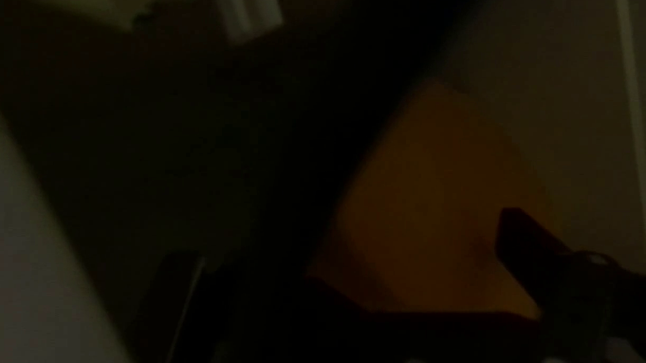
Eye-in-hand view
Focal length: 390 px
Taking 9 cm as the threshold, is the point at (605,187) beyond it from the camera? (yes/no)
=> yes
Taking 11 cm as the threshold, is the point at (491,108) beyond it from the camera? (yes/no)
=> yes
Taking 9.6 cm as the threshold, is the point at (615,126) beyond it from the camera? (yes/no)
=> yes
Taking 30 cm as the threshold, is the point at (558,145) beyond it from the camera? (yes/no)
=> no
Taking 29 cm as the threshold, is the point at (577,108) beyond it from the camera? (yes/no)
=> no
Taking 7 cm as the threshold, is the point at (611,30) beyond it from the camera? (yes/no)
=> yes
